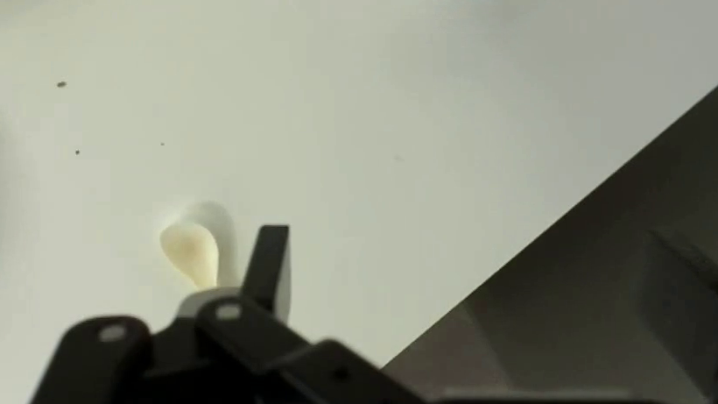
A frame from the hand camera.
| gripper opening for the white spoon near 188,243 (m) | 0.046 |
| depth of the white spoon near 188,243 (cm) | 41.6 |
